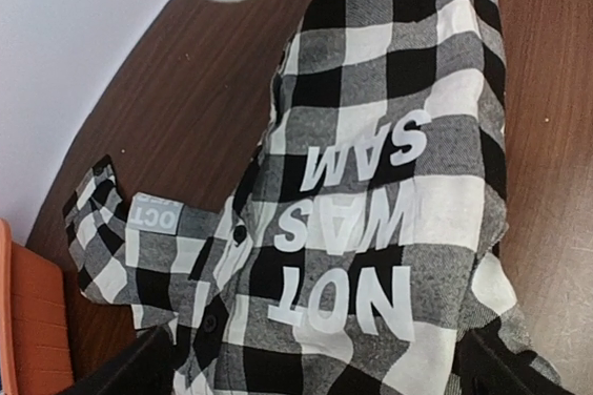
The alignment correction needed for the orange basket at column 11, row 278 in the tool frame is 30.0 cm to the left and 11.5 cm down.
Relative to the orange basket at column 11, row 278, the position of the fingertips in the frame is lower.
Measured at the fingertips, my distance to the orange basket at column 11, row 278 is 34.2 cm.
